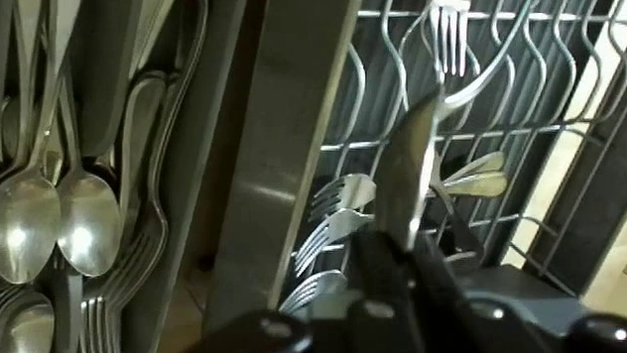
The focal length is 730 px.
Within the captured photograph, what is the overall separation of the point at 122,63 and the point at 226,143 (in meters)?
0.096

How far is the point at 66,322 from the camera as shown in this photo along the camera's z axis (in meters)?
0.448

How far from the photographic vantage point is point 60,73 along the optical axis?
1.236ft

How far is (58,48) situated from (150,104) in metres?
0.064

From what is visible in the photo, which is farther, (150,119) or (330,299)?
(330,299)

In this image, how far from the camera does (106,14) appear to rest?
374 millimetres

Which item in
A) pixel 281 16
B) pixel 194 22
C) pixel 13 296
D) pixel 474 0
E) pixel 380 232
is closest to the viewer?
pixel 380 232

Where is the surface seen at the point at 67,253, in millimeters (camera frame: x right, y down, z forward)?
(-145, 45, 418)

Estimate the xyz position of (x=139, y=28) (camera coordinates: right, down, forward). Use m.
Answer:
(-0.096, -0.081, 0.395)

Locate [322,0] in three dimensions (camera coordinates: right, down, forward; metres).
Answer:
(0.004, -0.082, 0.342)

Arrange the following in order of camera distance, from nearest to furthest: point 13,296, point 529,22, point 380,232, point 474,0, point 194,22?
point 380,232 → point 194,22 → point 13,296 → point 474,0 → point 529,22

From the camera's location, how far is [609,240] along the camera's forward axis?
595mm

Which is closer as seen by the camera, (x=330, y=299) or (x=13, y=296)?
(x=13, y=296)

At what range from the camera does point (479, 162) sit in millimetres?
555

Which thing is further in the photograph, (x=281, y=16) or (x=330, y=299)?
(x=330, y=299)

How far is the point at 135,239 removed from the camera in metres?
0.464

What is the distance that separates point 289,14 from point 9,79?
149mm

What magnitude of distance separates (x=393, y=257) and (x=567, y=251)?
51.1 cm

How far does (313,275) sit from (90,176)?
17.9cm

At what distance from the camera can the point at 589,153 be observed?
1.968 feet

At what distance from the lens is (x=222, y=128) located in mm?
438

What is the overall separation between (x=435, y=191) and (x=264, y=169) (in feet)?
0.579

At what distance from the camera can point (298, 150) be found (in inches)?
14.63
